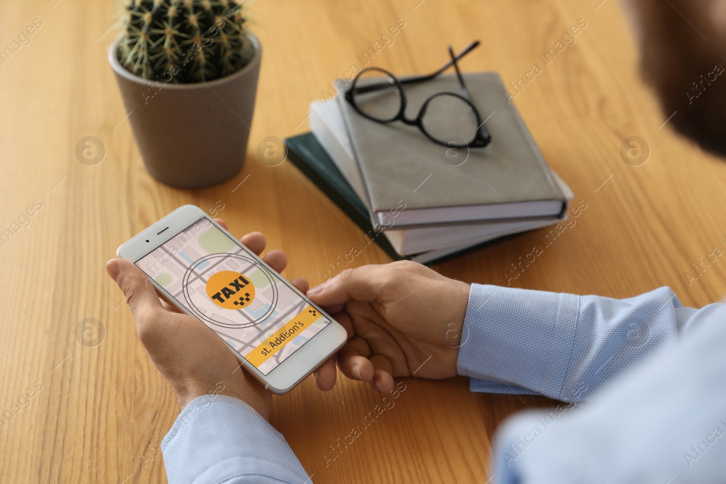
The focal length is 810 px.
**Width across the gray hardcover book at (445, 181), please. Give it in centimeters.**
roughly 14.1 centimetres

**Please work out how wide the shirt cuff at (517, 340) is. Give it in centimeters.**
roughly 6.4 centimetres

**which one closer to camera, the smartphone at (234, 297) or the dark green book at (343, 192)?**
the smartphone

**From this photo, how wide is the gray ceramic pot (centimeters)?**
roughly 11.4 centimetres

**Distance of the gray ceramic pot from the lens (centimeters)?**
roughly 54.3 centimetres

